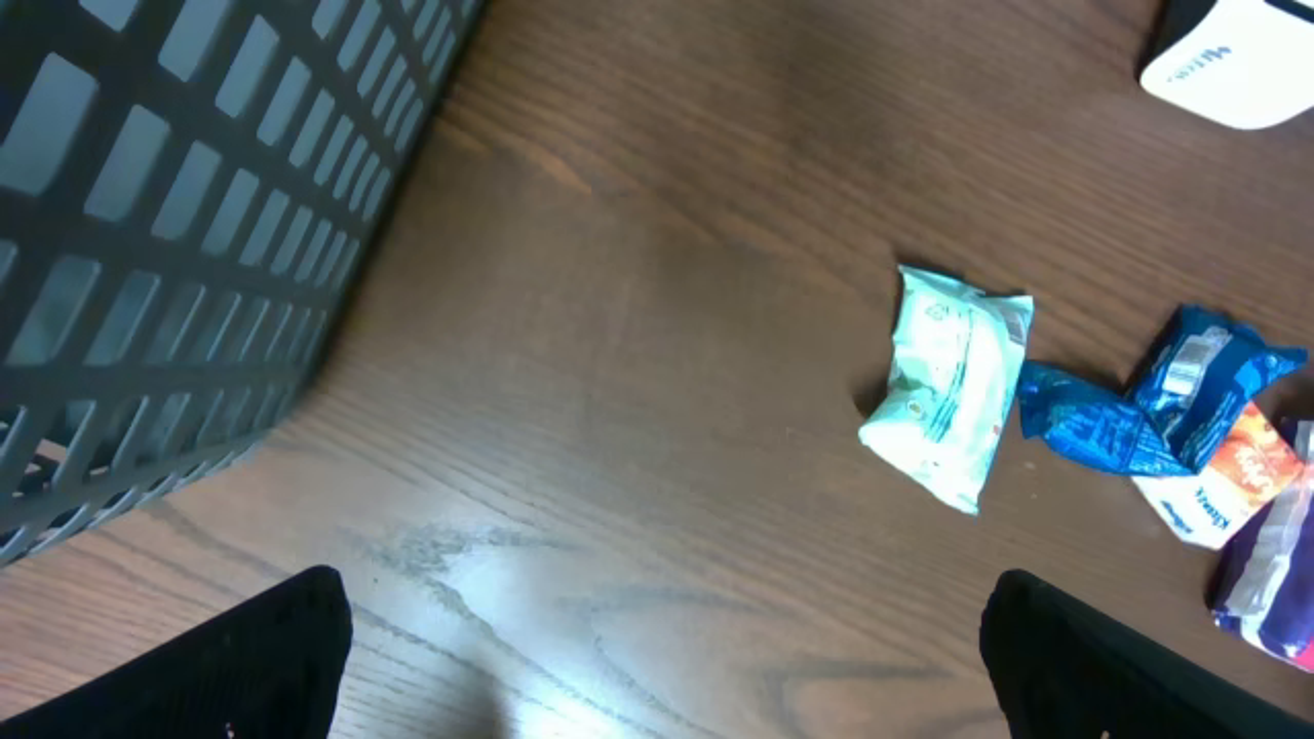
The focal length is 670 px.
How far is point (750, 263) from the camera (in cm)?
37.4
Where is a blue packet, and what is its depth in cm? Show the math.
Location: (1216, 366)
Opposite edges: (1154, 428), (1249, 329)
Size in pixels = sqrt((1249 - 1154)^2 + (428 - 329)^2) = 137 px
Real size: about 7.8 cm
Depth = focal length * real size / size in pixels = 670 * 7.8 / 137 = 38.1 cm
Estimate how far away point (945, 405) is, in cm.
34.6
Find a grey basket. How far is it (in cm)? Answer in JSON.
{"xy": [212, 120], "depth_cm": 17.5}
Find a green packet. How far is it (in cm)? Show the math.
Location: (933, 430)
Opposite edges: (920, 482), (968, 285)
Size in pixels = sqrt((968 - 920)^2 + (482 - 285)^2) = 203 px
Real size: about 11.4 cm
Depth = focal length * real size / size in pixels = 670 * 11.4 / 203 = 37.6 cm
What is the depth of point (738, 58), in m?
0.376
